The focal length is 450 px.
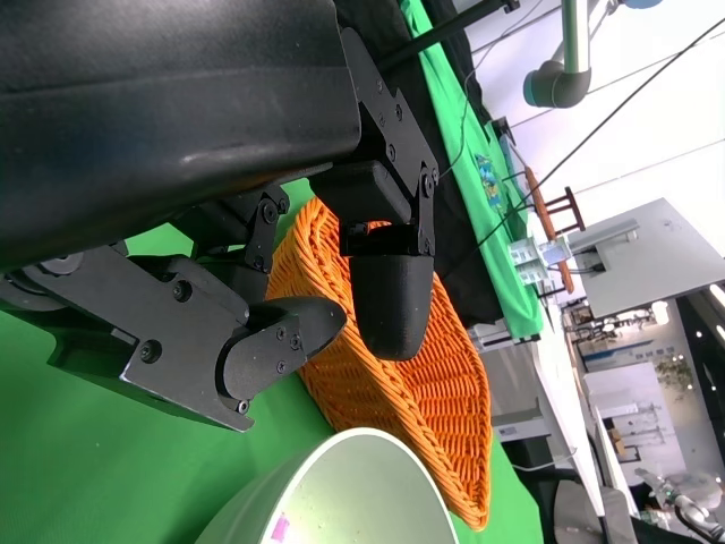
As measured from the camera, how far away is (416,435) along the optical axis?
30.4cm

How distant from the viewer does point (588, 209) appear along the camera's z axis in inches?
77.74

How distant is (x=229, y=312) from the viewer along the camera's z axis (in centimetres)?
9.7

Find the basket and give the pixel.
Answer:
(419, 387)

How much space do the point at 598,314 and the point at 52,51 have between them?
1.401 meters

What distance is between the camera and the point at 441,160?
0.871 metres

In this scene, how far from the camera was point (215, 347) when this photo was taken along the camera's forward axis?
0.307 ft

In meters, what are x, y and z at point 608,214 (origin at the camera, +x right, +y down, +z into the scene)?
(1.070, -0.262, 1.972)

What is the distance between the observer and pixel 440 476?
317mm

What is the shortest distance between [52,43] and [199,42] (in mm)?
18

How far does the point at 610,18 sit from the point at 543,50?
242mm

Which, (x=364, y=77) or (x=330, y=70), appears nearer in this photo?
(x=330, y=70)

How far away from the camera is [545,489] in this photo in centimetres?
170.1

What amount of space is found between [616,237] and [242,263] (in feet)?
5.212

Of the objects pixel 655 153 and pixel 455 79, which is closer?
pixel 455 79

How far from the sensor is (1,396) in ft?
0.593

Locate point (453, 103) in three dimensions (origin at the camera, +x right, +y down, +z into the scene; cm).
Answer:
(17.0, -34.4, 89.8)

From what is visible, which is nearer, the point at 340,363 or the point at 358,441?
the point at 358,441
